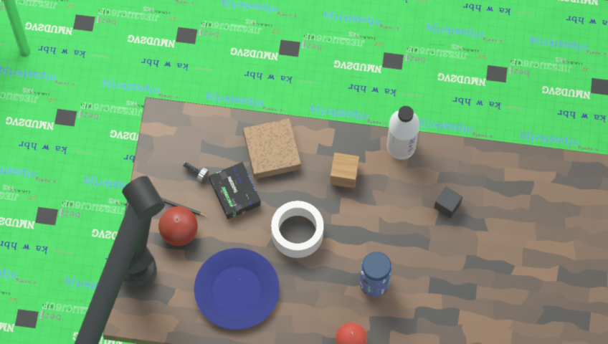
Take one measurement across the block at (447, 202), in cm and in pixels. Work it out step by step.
Actual size ≈ 4.7 cm
Edge pixels: (441, 212), (454, 192)
Size in the image = √((454 − 441)² + (212 − 192)²) = 24 px
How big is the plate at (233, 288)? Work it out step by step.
Actual size ≈ 16.6 cm
Edge pixels: (194, 288), (279, 288)
Size in the image = 279 − 194 = 85 px
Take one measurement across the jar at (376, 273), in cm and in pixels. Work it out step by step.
Actual size ≈ 5.6 cm
Edge pixels: (361, 272), (390, 275)
Size in the image = √((390 − 361)² + (275 − 272)²) = 29 px
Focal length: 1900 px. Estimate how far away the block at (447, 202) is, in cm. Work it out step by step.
Depth = focal length × actual size ÷ size in the image = 1900 × 4.7 ÷ 24 = 372.1 cm
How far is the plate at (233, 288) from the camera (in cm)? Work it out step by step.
Depth = focal length × actual size ÷ size in the image = 1900 × 16.6 ÷ 85 = 371.1 cm
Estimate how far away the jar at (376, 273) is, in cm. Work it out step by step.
Depth = focal length × actual size ÷ size in the image = 1900 × 5.6 ÷ 29 = 366.9 cm
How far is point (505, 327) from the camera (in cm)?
370.7
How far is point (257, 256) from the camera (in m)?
3.74
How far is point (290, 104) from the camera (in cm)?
482.7
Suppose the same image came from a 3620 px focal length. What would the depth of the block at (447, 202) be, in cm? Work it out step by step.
Depth = focal length × actual size ÷ size in the image = 3620 × 4.7 ÷ 24 = 708.9 cm
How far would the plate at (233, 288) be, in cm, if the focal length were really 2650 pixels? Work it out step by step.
Depth = focal length × actual size ÷ size in the image = 2650 × 16.6 ÷ 85 = 517.5 cm
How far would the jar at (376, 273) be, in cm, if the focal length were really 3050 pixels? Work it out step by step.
Depth = focal length × actual size ÷ size in the image = 3050 × 5.6 ÷ 29 = 589.0 cm
